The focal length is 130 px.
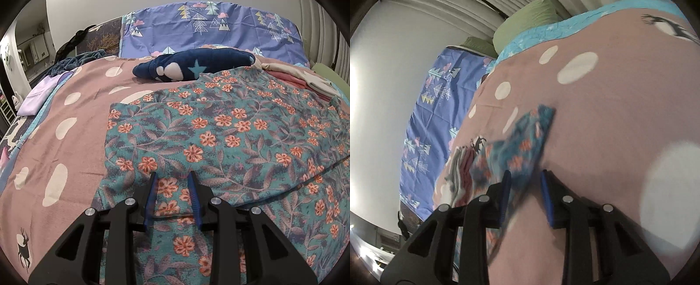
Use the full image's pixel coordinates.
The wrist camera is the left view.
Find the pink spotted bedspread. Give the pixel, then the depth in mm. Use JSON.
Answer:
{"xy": [65, 153], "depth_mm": 169}

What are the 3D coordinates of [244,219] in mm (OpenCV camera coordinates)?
(42, 47, 63)

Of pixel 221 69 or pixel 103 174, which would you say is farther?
pixel 221 69

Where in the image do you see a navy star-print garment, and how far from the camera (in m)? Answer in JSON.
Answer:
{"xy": [197, 64], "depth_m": 0.295}

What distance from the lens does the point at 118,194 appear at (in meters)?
0.100

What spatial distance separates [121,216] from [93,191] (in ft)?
0.247

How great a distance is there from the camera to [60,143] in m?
0.201

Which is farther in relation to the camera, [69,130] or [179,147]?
[69,130]

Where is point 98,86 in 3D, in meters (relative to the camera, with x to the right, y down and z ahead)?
(-0.254, -0.186, 0.374)

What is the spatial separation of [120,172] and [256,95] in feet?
0.704

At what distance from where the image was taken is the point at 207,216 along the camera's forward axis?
0.224 ft

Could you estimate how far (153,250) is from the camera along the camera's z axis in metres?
0.072

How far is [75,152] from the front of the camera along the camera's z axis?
0.163m

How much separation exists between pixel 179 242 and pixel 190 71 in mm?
352

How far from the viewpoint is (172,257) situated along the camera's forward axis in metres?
0.067

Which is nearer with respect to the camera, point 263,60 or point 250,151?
point 250,151

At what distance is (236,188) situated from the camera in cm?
9.4

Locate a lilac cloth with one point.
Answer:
(42,96)

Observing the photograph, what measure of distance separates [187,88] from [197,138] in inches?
4.27

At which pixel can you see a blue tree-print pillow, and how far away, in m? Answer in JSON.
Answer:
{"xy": [208, 28], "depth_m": 0.628}

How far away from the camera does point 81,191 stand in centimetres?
11.7
